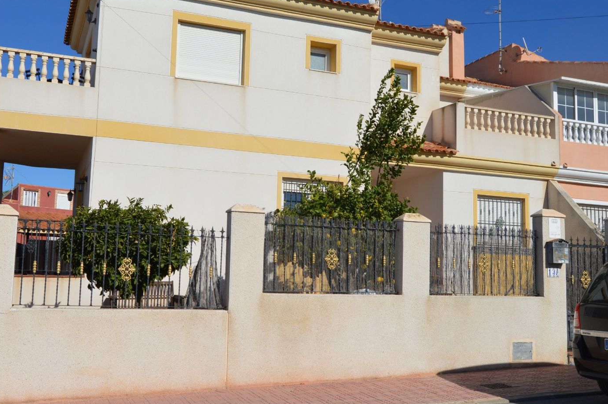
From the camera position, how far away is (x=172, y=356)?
8.80 metres

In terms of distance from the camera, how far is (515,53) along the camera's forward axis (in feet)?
76.9

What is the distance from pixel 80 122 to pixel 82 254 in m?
5.49

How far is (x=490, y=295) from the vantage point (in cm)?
1109

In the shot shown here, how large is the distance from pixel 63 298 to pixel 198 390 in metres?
4.06

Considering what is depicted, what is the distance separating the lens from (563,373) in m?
10.7

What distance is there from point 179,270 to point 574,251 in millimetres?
7196

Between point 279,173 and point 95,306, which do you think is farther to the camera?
point 279,173

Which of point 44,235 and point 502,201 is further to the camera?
point 502,201

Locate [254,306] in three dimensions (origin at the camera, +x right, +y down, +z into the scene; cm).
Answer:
(-68, 145, 932)

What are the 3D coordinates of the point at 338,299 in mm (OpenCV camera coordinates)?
(497, 1424, 9853)

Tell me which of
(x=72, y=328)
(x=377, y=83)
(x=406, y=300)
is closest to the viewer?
(x=72, y=328)

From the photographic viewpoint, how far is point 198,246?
10288 millimetres

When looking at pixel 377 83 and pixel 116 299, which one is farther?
pixel 377 83

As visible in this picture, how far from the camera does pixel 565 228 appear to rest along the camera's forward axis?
1533 centimetres

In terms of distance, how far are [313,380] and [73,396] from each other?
10.8 feet

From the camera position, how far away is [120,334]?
853cm

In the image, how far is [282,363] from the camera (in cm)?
945

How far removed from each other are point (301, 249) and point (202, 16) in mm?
6765

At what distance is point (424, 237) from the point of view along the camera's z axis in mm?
10622

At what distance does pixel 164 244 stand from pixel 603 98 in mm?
13888

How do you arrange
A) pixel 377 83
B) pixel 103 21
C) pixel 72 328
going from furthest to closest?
pixel 377 83 → pixel 103 21 → pixel 72 328

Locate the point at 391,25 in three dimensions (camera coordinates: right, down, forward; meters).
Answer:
(2.15, -4.36, 16.78)
